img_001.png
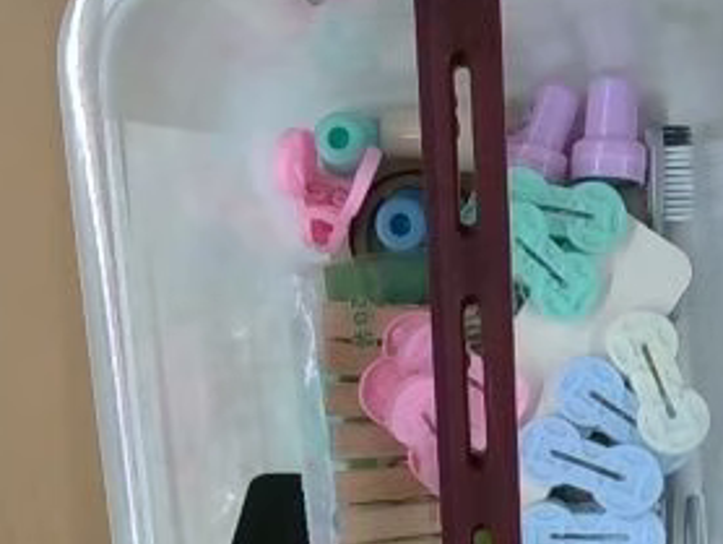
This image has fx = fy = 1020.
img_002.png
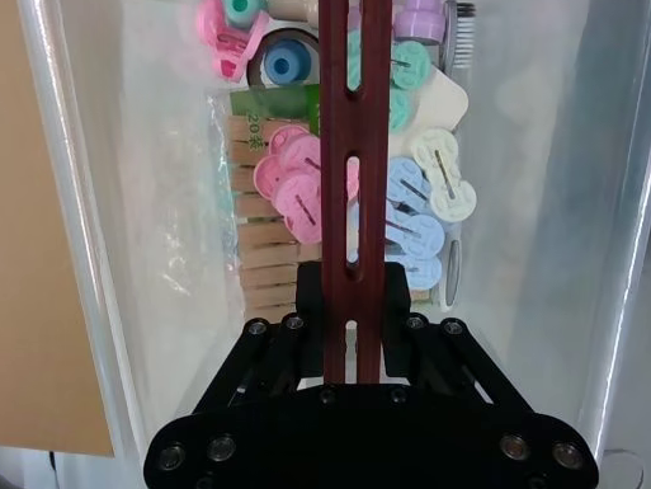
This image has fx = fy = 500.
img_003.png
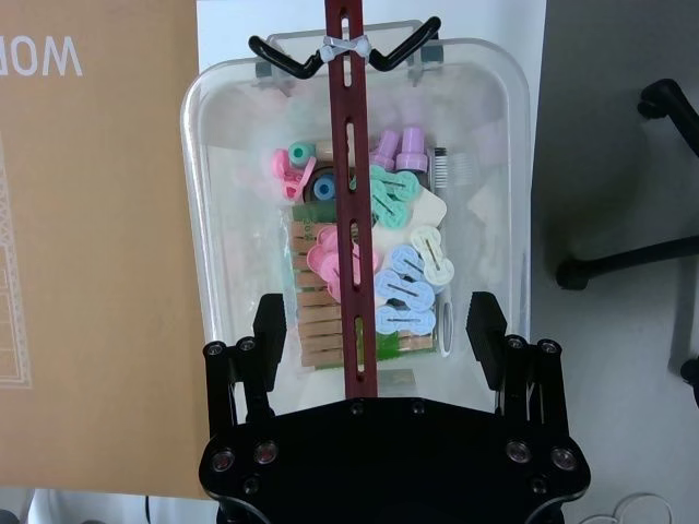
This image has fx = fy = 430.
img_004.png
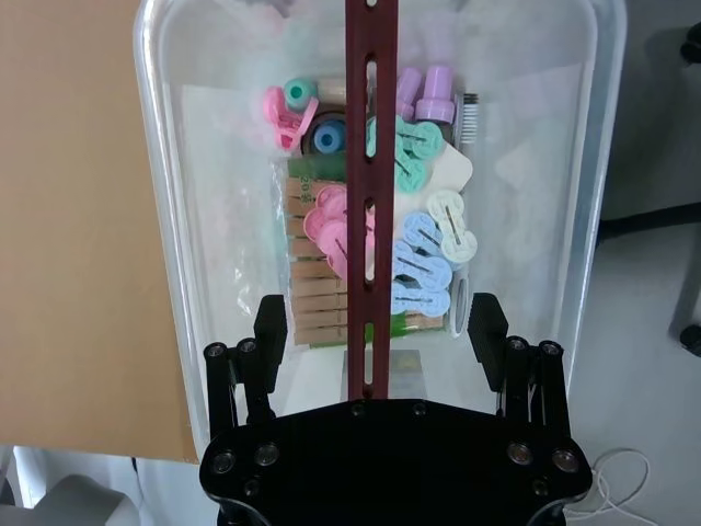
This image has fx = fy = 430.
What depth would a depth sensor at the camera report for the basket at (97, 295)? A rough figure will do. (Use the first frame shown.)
27 cm
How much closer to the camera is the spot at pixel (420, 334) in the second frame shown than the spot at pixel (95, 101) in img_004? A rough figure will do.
22 cm
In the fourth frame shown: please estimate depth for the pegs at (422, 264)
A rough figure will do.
32 cm
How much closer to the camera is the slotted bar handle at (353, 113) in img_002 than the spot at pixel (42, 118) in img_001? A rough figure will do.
32 cm
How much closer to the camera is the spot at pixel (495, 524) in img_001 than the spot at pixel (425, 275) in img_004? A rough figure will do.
9 cm
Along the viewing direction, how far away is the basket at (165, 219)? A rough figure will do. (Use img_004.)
20 cm
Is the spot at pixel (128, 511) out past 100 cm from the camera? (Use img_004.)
No
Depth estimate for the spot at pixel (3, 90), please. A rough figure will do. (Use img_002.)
38 cm
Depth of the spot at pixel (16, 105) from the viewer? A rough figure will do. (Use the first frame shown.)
46 cm
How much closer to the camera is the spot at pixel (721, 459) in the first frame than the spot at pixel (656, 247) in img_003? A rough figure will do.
47 cm
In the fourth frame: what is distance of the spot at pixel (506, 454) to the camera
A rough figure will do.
11 cm
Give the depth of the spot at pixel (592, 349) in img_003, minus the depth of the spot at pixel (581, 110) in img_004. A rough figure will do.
79 cm
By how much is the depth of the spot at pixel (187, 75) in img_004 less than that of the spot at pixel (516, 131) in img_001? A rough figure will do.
18 cm
